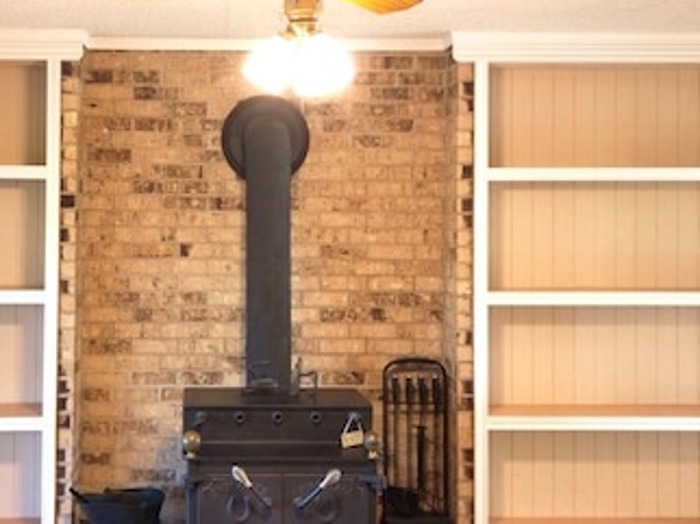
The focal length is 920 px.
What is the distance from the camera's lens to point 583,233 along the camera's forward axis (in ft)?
15.1

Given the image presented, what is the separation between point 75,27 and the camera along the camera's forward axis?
3809 mm

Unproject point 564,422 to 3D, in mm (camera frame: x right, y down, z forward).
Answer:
(918, 698, 4231)

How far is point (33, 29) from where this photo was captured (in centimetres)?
380

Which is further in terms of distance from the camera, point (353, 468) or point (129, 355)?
point (129, 355)

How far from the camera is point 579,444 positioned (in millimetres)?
4617

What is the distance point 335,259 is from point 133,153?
1.08 metres

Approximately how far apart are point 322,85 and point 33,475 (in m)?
2.82

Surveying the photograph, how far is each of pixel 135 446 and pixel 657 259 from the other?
8.66ft

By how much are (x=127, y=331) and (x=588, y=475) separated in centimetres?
230

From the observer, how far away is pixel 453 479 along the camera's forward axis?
4.37m

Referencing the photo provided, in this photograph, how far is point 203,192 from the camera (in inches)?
167

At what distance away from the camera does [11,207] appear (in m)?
4.18

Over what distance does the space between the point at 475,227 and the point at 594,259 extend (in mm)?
724

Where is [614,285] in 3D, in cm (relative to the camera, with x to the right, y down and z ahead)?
(124, 11, 460)

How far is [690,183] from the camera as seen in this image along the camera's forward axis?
4.63 metres

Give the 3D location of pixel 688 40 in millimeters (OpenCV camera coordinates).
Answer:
(1473, -985, 4256)

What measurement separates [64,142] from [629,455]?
9.98 feet

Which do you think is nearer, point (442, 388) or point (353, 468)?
point (353, 468)

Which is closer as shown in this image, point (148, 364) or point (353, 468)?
point (353, 468)

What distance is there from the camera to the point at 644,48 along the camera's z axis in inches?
167
